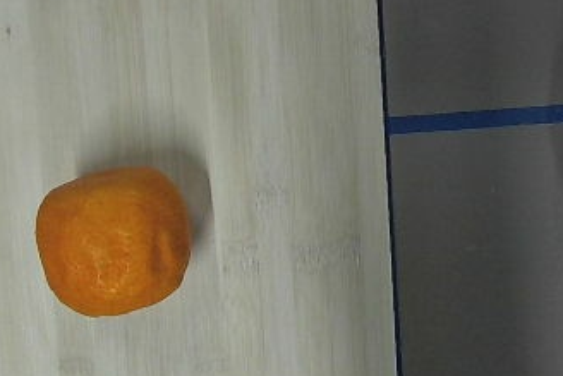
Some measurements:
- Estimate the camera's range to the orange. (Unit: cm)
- about 37.8 cm
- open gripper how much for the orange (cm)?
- about 7.2 cm
